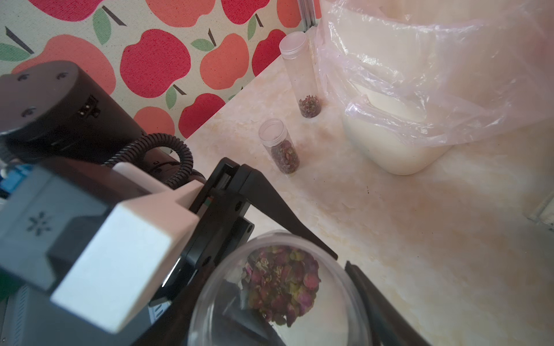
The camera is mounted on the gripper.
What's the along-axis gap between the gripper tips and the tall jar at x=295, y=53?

357mm

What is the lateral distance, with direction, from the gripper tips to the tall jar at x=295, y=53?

Right 28mm

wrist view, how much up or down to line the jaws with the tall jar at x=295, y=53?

Up 104mm

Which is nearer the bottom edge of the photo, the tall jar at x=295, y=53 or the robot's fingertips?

The robot's fingertips

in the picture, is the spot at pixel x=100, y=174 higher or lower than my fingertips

Higher

